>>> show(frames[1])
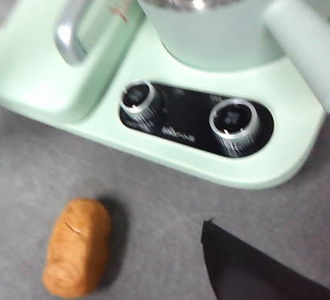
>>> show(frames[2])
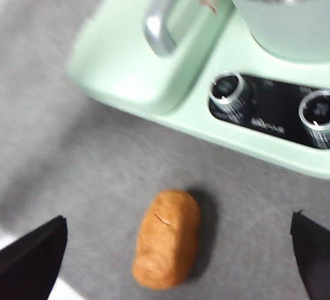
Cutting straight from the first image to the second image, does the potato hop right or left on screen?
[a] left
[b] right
[b]
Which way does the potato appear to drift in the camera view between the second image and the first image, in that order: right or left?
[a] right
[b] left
[b]
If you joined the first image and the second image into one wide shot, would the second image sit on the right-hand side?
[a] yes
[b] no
[b]
